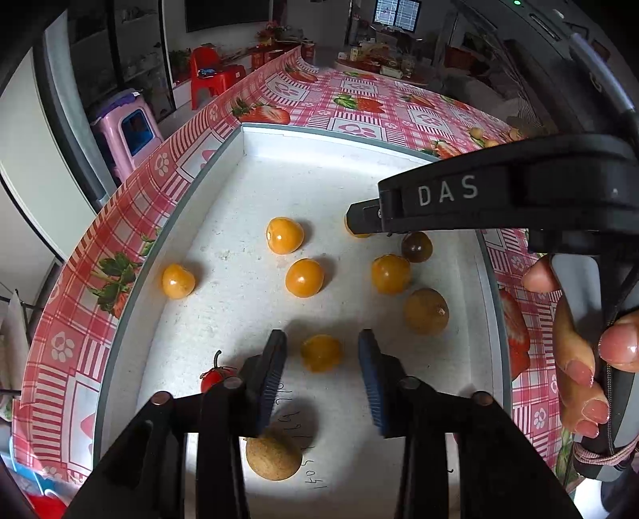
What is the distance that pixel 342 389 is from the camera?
0.396ft

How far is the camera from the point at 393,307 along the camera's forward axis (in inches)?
5.89

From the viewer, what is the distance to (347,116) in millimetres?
302

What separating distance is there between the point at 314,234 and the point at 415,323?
91 millimetres

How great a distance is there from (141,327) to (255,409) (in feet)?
0.311

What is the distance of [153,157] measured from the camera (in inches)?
5.34

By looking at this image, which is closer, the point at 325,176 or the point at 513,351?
the point at 513,351

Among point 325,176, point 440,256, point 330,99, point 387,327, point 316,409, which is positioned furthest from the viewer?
point 330,99

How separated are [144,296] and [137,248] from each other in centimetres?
5.0

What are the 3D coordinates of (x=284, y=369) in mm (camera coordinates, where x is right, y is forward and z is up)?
(-20, 123, -51)

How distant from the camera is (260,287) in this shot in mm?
147

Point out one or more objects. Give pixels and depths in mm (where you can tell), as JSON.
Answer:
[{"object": "red cherry tomato", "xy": [214, 377]}, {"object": "orange berry", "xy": [322, 353], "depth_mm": 112}, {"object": "white foam tray", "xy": [224, 168], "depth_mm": 182}, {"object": "dark fruit", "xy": [416, 246], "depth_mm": 157}]

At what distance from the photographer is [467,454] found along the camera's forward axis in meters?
0.044

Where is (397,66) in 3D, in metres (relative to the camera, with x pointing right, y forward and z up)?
(0.555, 1.266, 1.507)

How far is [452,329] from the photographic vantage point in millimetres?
146

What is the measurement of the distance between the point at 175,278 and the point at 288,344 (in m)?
0.076

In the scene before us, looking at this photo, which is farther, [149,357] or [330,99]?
[330,99]

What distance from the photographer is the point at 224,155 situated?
176mm
